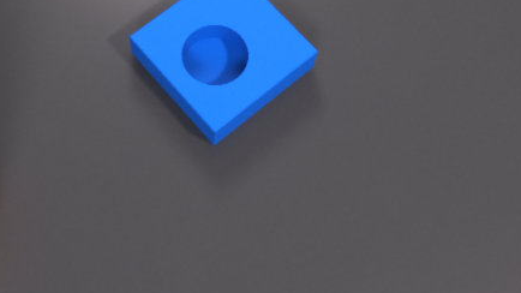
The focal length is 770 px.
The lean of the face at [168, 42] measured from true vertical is 90°.
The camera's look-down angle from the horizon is 71°.
